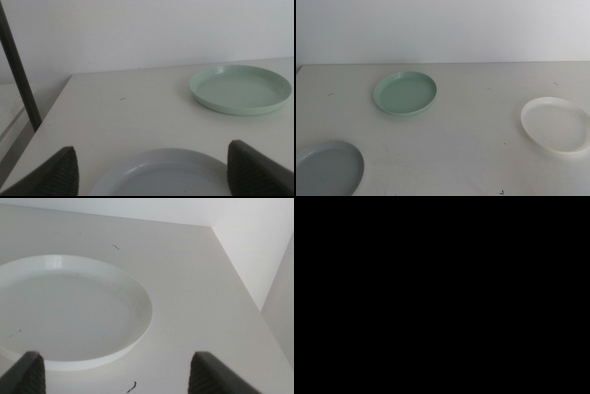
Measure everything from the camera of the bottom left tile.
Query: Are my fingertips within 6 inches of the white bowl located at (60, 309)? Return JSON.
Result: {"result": false}
